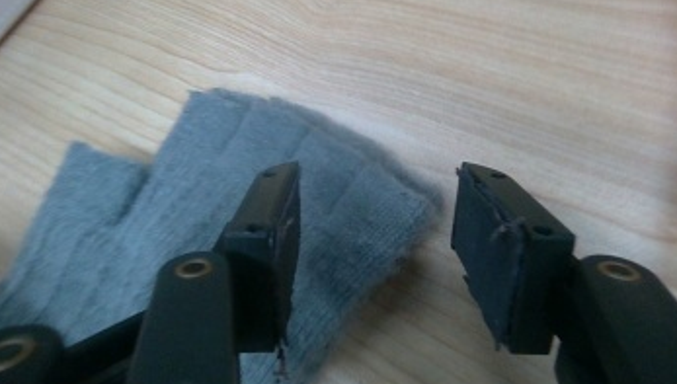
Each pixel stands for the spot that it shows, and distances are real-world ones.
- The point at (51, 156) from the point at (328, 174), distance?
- Close to 12.4 centimetres.
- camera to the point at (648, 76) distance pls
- 13.5 centimetres or so.
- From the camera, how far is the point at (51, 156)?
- It's roughly 17.3 centimetres from the lens.
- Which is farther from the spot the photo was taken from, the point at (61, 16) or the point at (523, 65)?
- I think the point at (61, 16).
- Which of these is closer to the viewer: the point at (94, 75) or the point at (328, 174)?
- The point at (328, 174) is in front.
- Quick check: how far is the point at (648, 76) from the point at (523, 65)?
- 3.8 centimetres or so.
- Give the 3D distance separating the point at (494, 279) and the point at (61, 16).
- Somewhere around 23.1 centimetres.
